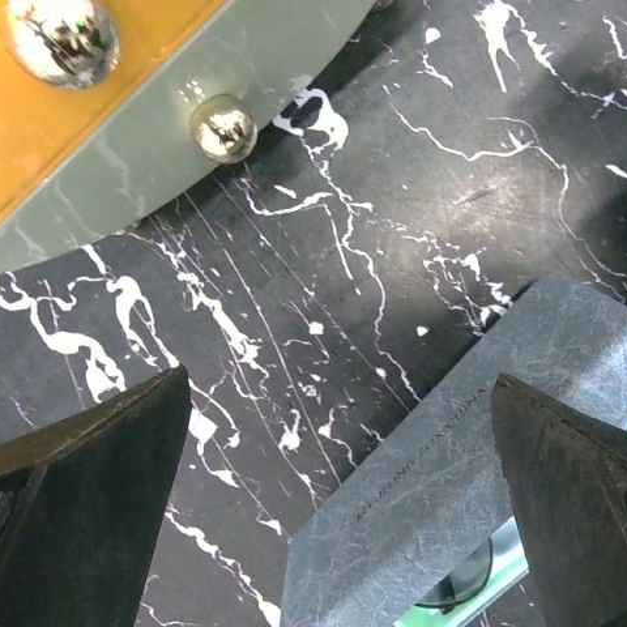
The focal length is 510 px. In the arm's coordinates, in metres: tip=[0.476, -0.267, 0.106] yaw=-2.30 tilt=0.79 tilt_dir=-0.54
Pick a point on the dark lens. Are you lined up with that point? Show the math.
Dark lens: at (461, 584)
Going straight down, the gripper lands at: (374, 340)
Offset right in the image ≈ 0.041 m
Offset up in the image ≈ -0.087 m
Image right, in the arm's axes = (cos(yaw), sin(yaw)) = (cos(-2.30), sin(-2.30)) = (-0.666, -0.746)
Image up, in the arm's axes = (-sin(yaw), cos(yaw)) = (0.746, -0.666)
Move = offset right × image right + offset up × image up = 0.041 × (-0.666, -0.746) + (-0.087) × (0.746, -0.666) = (-0.092, 0.027) m
Goal = tip + move = (0.476, -0.267) + (-0.092, 0.027) = (0.384, -0.240) m
Distance to move = √((-0.092)² + 0.027²) = 0.096 m
Lined up (within 0.02 m)? 0.096 ≥ 0.02, so no
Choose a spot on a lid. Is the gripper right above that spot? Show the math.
Lid: at (435, 477)
Going straight down, the gripper lands at: (374, 340)
Offset right in the image ≈ 0.030 m
Offset up in the image ≈ -0.036 m
Image right, in the arm's axes = (cos(yaw), sin(yaw)) = (cos(-2.30), sin(-2.30)) = (-0.666, -0.746)
Image up, in the arm's axes = (-sin(yaw), cos(yaw)) = (0.746, -0.666)
Move = offset right × image right + offset up × image up = 0.030 × (-0.666, -0.746) + (-0.036) × (0.746, -0.666) = (-0.047, 0.002) m
Goal = tip + move = (0.476, -0.267) + (-0.047, 0.002) = (0.429, -0.265) m
Distance to move = √((-0.047)² + 0.002²) = 0.047 m
Lined up (within 0.02 m)? 0.047 ≥ 0.02, so no
